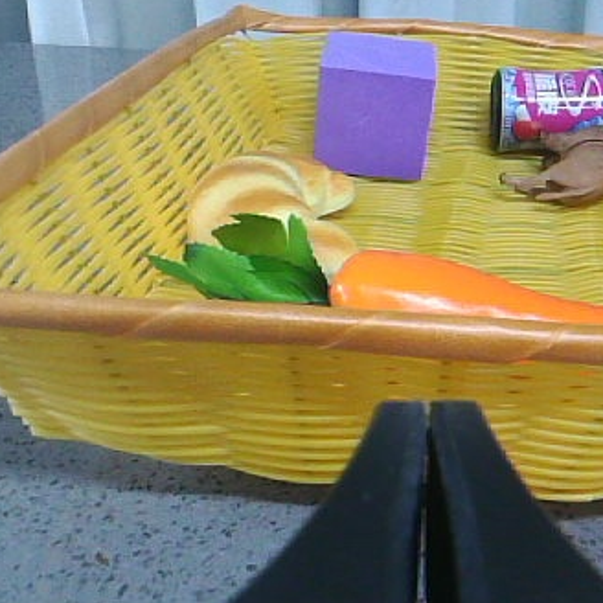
(1) Which is farther from the spot the photo was taken from, the purple cube at (377, 85) or the carrot at (377, 278)?
Solution: The purple cube
(2) Using depth, how far is the purple cube at (377, 85) from the carrot at (377, 278) (cm)?
Solution: 18 cm
(3) I'm curious how wide the purple cube at (377, 85) is. [cm]
Solution: 6 cm
